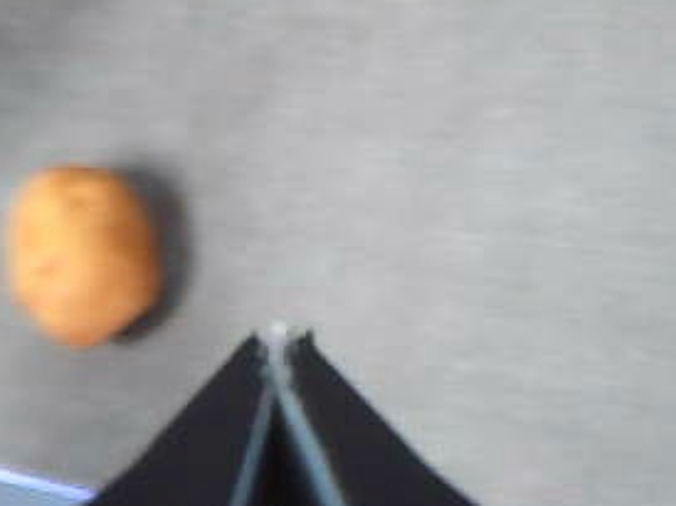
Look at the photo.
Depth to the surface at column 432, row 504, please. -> 0.093 meters.
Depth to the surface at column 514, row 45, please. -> 0.484 meters.
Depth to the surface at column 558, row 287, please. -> 0.443 meters.
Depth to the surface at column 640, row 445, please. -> 0.414 meters.
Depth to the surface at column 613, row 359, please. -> 0.427 meters.
